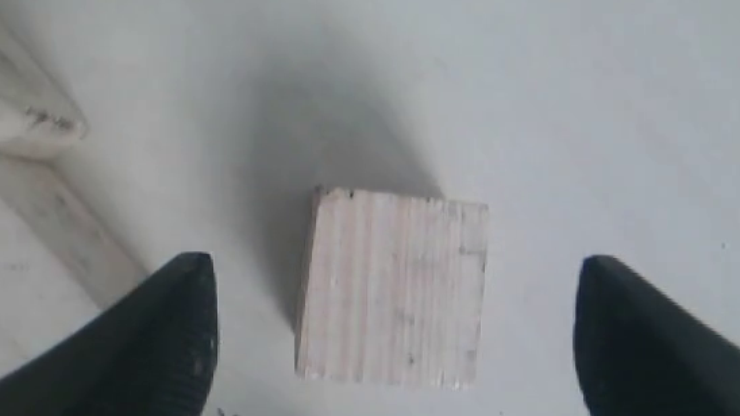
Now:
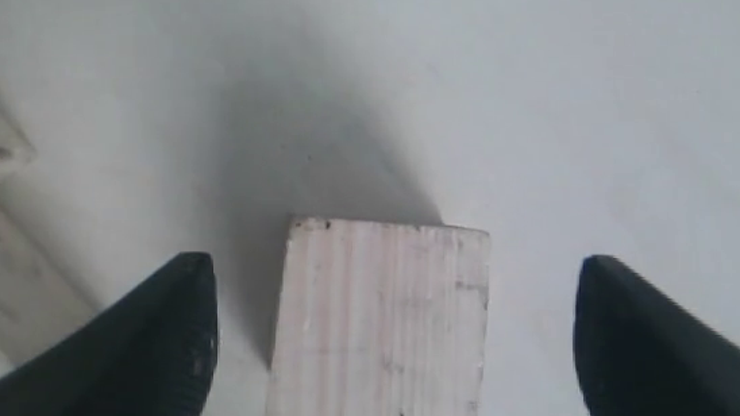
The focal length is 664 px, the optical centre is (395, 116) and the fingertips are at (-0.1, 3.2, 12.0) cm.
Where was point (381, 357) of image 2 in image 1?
[395, 309]
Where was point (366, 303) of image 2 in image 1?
[383, 262]
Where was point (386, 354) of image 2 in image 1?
[399, 307]
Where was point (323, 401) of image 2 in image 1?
[346, 345]
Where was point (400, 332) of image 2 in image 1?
[411, 289]
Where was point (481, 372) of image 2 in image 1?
[479, 325]
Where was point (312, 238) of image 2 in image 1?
[338, 205]
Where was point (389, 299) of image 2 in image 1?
[403, 260]
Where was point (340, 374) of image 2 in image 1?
[361, 323]
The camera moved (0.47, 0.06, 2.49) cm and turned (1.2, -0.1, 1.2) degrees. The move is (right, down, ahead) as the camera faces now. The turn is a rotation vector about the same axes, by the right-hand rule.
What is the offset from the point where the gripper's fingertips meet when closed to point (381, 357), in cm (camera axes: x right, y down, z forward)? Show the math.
Match in image 1: (395, 309)
Lens distortion: small
With the camera's turn undone = (395, 309) rotated by (-1.2, 0.1, -1.2) degrees = (400, 324)
Parallax in y = 324 - 357 = -33 px
Pixels from centre = 324 - 116 = 208 px
Depth = (focal length · move down - pixels from centre · move ahead) / parallax = (664 · 0.06 - 208 · 2.49) / (-33) = (39.84 - 517.92) / (-33) = -478.08 / (-33) = 14.5 cm
Right of the camera = (x - centre x) · depth / focal length = (381 - 395) · 14.5 / 664 = -0.3 cm
Down from the camera = (y - centre y) · depth / focal length = (357 - 116) · 14.5 / 664 = 5.3 cm
Offset = (right, down, depth) - fingertips = (-0.3, 5.3, 14.5) - (-0.1, 3.2, 12.0) = (-0.2, 2.1, 2.5) cm
Between the fingers? no
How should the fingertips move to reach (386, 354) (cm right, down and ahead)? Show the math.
Match in image 1: (399, 307)
Lens distortion: small
With the camera's turn undone = (399, 307) rotated by (-1.2, 0.1, -1.2) degrees = (404, 322)
Parallax in y = 322 - 354 = -32 px
Pixels from centre = 322 - 116 = 206 px
Depth = (focal length · move down - pixels from centre · move ahead) / parallax = (664 · 0.06 - 206 · 2.49) / (-32) = (39.84 - 512.94) / (-32) = -473.1 / (-32) = 14.8 cm
Right of the camera = (x - centre x) · depth / focal length = (386 - 395) · 14.8 / 664 = -0.2 cm
Down from the camera = (y - centre y) · depth / focal length = (354 - 116) · 14.8 / 664 = 5.3 cm
Offset = (right, down, depth) - fingertips = (-0.2, 5.3, 14.8) - (-0.1, 3.2, 12.0) = (-0.1, 2.1, 2.8) cm
Between the fingers? no
